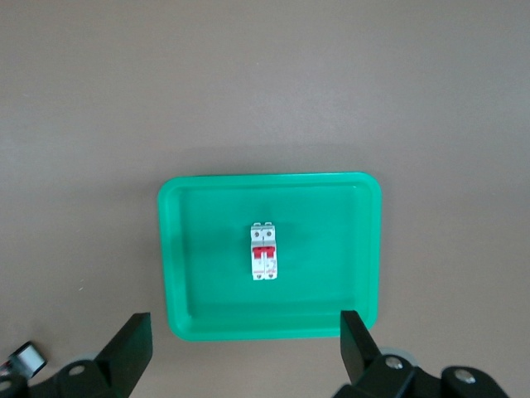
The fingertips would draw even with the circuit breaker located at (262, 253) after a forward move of 28.0 cm.
